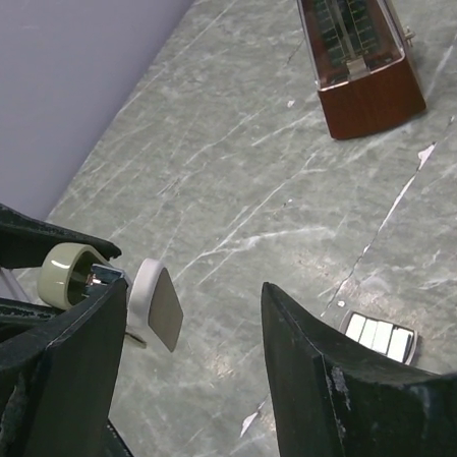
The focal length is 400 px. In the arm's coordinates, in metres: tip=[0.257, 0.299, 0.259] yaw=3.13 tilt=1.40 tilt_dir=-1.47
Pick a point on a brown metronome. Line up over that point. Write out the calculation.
Brown metronome: at (358, 43)
Spot straight below the gripper: (369, 381)
Offset right in the picture ≈ 0.065 m (measured in the arm's xy plane; from this camera angle, the point appears left of the landing spot)
Offset up in the picture ≈ 0.263 m
Picture right, in the arm's axes = (cos(yaw), sin(yaw)) = (cos(3.13), sin(3.13)) = (-1.000, 0.012)
Picture up, in the arm's axes = (-sin(yaw), cos(yaw)) = (-0.012, -1.000)
Move = offset right · picture right + offset up · picture up = 0.065 · (-1.000, 0.012) + 0.263 · (-0.012, -1.000) = (-0.068, -0.262) m
Target = tip + move = (0.257, 0.299) + (-0.068, -0.262) = (0.189, 0.037) m
Length of the move = √((-0.068)² + (-0.262)²) = 0.271 m
Already lined up (within 0.02 m)? 0.271 ≥ 0.02, so no
